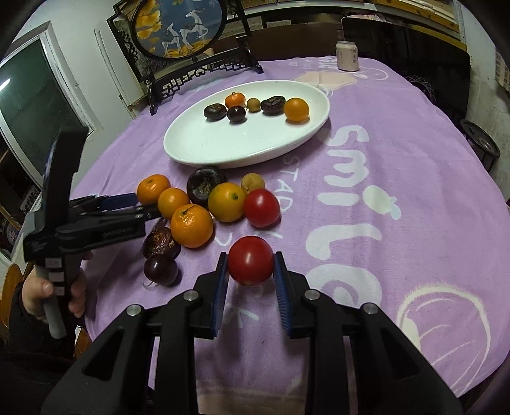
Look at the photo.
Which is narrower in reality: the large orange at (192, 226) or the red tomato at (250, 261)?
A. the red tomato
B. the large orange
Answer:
A
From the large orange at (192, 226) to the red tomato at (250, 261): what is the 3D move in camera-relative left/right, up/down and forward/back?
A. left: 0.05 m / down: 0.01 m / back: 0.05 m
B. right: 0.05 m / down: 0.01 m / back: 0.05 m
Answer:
B
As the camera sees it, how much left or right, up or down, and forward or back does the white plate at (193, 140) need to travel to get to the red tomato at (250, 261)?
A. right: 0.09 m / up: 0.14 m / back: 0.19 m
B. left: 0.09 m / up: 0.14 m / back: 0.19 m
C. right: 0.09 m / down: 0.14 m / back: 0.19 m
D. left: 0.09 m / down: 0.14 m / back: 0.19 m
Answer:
C
